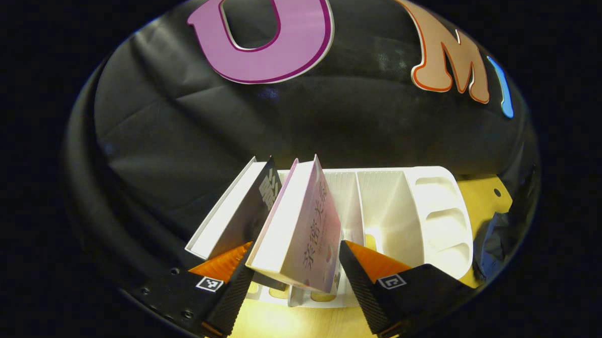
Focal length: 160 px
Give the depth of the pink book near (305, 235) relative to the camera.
112 millimeters

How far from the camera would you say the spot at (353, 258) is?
97 millimeters

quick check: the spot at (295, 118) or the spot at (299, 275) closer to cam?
the spot at (299, 275)

